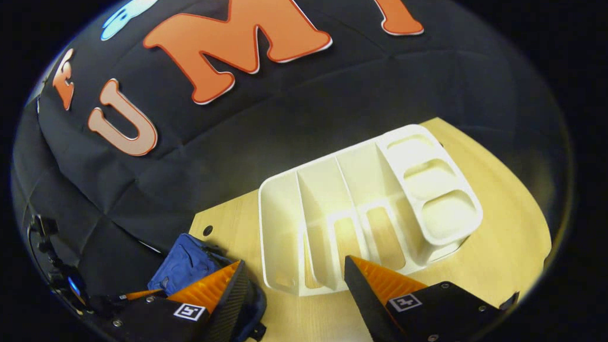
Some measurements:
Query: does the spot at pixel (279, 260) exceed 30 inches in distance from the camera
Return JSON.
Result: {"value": false}
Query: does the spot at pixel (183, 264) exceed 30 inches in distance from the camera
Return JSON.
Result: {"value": false}
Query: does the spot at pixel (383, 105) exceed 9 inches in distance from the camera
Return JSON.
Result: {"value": true}
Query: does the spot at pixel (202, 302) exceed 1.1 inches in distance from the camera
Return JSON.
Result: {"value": true}
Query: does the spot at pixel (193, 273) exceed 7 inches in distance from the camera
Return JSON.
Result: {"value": true}
